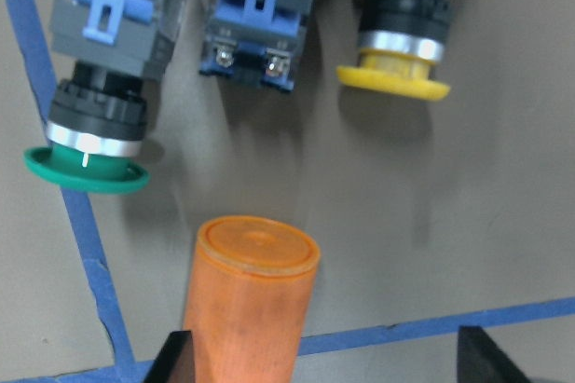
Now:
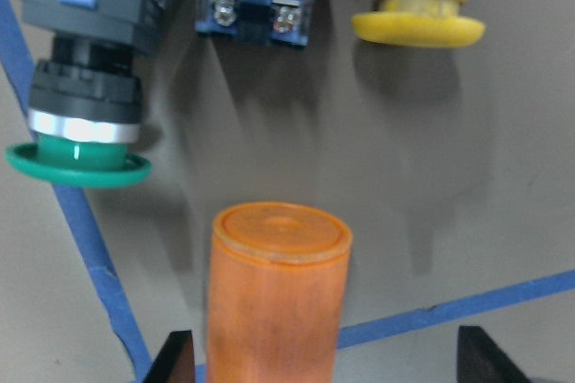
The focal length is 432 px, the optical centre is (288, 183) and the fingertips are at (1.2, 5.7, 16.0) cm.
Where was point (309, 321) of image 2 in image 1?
[273, 327]
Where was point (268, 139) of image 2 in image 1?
[257, 161]
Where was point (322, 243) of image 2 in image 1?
[292, 259]
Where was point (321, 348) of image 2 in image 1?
[281, 351]
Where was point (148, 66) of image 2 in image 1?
[155, 90]
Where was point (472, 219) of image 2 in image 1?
[435, 250]
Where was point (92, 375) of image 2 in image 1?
[75, 355]
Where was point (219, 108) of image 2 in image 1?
[215, 132]
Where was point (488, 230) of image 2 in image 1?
[449, 261]
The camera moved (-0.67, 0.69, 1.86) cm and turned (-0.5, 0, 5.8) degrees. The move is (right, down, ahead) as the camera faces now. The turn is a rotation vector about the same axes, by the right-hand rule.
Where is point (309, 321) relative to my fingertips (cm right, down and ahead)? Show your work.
Match in image 1: (273, 327)
Lens distortion: small
Without the rotation = (273, 327) rotated by (0.5, 0, -5.8) degrees = (287, 324)
Parallax in x = 287 − 309 = -22 px
Pixels from centre = 287 − 288 = -1 px
Depth = (focal length × move right − pixels from centre × move ahead) ÷ parallax = (432 × (-0.67) − (-1) × 1.86) ÷ (-22) = (-289.44 − (-1.86)) ÷ (-22) = -287.58 ÷ (-22) = 13.1 cm
Right of the camera = (x − centre x) × depth ÷ focal length = (309 − 288) × 13.1 ÷ 432 = 0.6 cm
Down from the camera = (y − centre y) × depth ÷ focal length = (321 − 183) × 13.1 ÷ 432 = 4.2 cm
Offset = (right, down, depth) − fingertips = (0.6, 4.2, 13.1) − (1.2, 5.7, 16.0) = (-0.6, -1.5, -2.9) cm
Would the fingertips close on that exact spot? no
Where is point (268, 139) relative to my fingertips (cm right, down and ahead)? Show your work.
Match in image 1: (257, 161)
Lens distortion: small
Without the rotation = (257, 161) rotated by (0.5, 0, -5.8) degrees = (255, 160)
Parallax in y = 160 − 139 = 21 px
Pixels from centre = 160 − 183 = -23 px
Depth = (focal length × move down − pixels from centre × move ahead) ÷ parallax = (432 × 0.69 − (-23) × 1.86) ÷ 21 = (298.08 − (-42.78)) ÷ 21 = 340.86 ÷ 21 = 16.2 cm
Right of the camera = (x − centre x) × depth ÷ focal length = (268 − 288) × 16.2 ÷ 432 = -0.8 cm
Down from the camera = (y − centre y) × depth ÷ focal length = (139 − 183) × 16.2 ÷ 432 = -1.6 cm
Offset = (right, down, depth) − fingertips = (-0.8, -1.6, 16.2) − (1.2, 5.7, 16.0) = (-2.0, -7.3, 0.2) cm
Would the fingertips close on that exact spot? no
